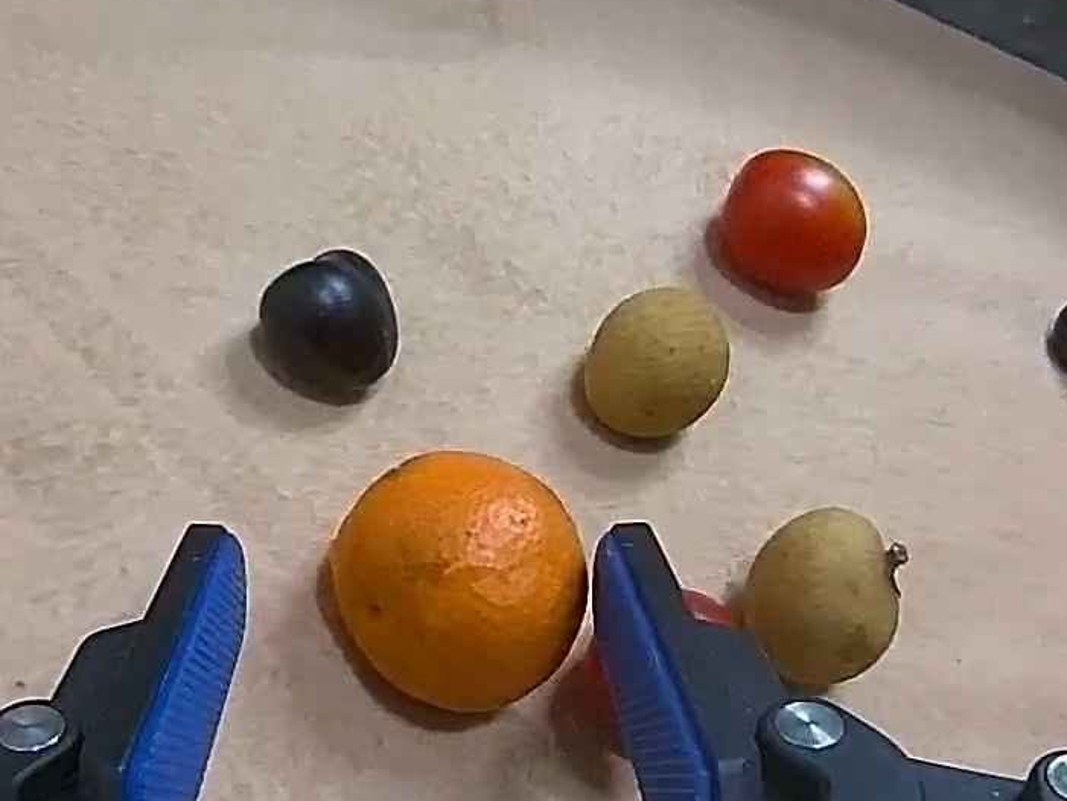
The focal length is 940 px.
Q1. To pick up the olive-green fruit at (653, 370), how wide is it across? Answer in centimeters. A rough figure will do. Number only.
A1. 3

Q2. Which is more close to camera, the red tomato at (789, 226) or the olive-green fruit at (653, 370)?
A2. olive-green fruit

